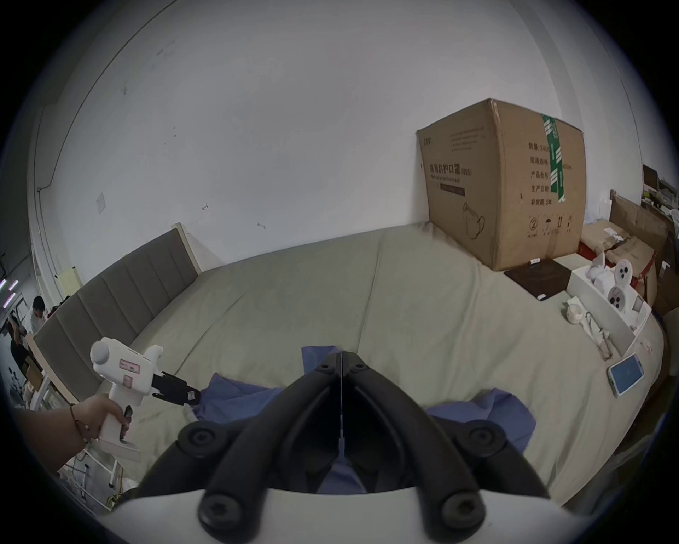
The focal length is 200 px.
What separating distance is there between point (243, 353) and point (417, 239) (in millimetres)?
766

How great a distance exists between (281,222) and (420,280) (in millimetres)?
815

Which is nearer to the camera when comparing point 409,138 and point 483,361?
point 483,361

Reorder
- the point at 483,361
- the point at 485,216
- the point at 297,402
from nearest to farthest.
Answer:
the point at 297,402 < the point at 483,361 < the point at 485,216

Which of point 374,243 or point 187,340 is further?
point 374,243

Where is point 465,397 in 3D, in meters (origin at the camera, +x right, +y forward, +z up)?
(0.196, 0.233, -0.196)

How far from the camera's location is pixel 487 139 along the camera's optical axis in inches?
14.30

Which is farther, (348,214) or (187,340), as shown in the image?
(348,214)

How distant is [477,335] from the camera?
12.83 inches

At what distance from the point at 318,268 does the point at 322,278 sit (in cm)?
8.7

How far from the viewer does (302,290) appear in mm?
645

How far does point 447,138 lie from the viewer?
56.8 centimetres

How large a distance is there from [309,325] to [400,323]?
0.218 m

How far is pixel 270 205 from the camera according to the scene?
101.9 cm

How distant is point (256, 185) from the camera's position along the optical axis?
3.169ft

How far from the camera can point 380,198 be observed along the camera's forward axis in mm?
994

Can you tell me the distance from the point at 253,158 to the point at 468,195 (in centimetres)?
101.5

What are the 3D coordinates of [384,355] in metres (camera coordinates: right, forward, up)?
(0.087, 0.355, -0.158)

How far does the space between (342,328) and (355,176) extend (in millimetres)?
794

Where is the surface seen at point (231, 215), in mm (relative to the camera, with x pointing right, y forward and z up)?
(-630, 1039, 334)

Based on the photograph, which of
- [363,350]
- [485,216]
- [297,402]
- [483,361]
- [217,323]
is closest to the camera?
[297,402]

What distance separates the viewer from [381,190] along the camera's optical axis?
3.196 feet

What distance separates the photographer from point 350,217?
1.045 metres
